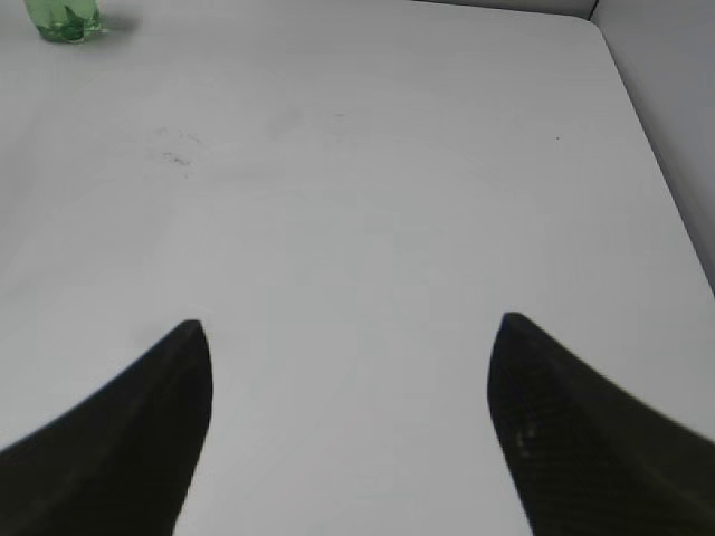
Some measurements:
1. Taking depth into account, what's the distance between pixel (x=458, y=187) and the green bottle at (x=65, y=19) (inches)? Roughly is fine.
Somewhere around 15 inches.
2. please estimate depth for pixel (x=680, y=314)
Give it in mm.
Around 374 millimeters.
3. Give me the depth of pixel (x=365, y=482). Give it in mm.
291 millimeters from the camera.
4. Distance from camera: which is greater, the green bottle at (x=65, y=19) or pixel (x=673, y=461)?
My answer is the green bottle at (x=65, y=19).
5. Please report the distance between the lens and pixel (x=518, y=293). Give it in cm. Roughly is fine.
Maybe 38 centimeters.
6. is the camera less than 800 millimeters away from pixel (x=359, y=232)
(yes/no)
Yes.
